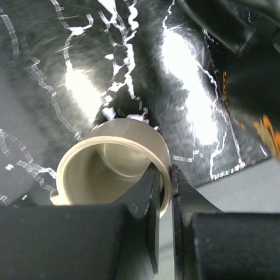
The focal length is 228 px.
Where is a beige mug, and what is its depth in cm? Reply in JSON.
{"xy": [99, 166], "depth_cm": 17.3}
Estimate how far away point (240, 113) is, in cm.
14.5
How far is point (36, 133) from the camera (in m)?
0.17
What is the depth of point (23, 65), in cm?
15.4
